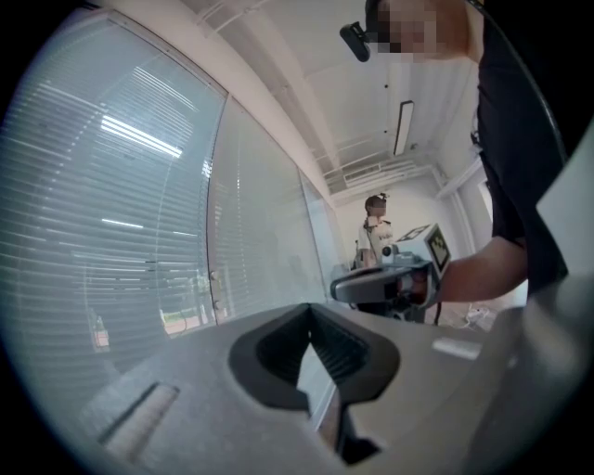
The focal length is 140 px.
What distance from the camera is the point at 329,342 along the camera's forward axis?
76 millimetres

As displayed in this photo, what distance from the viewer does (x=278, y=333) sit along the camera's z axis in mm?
67

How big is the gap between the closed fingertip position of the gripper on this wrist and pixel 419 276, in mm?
138

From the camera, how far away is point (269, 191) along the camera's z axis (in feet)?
2.906

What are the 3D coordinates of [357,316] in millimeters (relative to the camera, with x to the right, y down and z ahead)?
(34, 51, 75)

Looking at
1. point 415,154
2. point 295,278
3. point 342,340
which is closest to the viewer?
point 342,340

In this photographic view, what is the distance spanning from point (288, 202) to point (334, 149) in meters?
2.423

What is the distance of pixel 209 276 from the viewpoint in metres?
0.384

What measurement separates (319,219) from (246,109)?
4.712 feet

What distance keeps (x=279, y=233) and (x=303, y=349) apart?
0.781 meters

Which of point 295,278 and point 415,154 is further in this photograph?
point 415,154

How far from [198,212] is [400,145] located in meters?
3.069

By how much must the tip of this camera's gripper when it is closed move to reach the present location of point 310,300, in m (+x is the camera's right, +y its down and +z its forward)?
(0.052, 0.415, 0.826)

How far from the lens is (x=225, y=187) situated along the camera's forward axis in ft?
1.780

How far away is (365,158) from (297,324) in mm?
3694

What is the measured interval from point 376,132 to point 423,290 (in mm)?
3363

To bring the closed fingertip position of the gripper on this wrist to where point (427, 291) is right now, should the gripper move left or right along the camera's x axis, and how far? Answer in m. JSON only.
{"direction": "right", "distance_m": 0.148}

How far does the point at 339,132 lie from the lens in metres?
2.337

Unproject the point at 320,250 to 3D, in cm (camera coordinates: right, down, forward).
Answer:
(19.6, 17.8, 145.4)

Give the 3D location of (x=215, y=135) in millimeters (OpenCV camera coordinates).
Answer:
(-423, -483, 543)

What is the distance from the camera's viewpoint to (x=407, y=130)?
5.398 ft

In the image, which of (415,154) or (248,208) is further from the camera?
(415,154)

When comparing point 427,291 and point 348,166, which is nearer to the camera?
point 427,291

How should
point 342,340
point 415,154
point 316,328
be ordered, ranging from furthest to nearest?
point 415,154 → point 316,328 → point 342,340

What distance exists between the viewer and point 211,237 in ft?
1.399

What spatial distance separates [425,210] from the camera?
2.562 m

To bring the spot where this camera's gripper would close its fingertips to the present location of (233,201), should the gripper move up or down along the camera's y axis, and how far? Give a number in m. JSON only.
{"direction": "up", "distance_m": 0.195}
